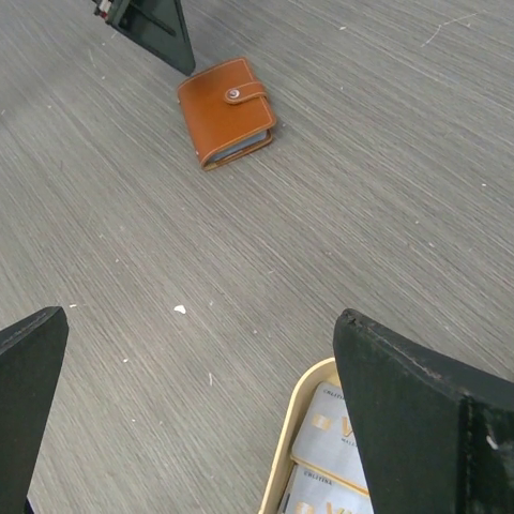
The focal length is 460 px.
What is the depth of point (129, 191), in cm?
46.0
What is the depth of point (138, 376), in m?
0.381
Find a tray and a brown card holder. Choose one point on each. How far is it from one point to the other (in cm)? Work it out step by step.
Tray: at (322, 372), depth ≈ 31.1 cm
Brown card holder: at (228, 112), depth ≈ 43.1 cm
Difference in the image plane ≈ 22.1 cm
Depth difference = 43.1 - 31.1 = 12.0 cm
Distance = √(difference in the image plane² + depth difference²) = √(22.1² + 12.0²) = 25.1 cm
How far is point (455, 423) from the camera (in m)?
0.078
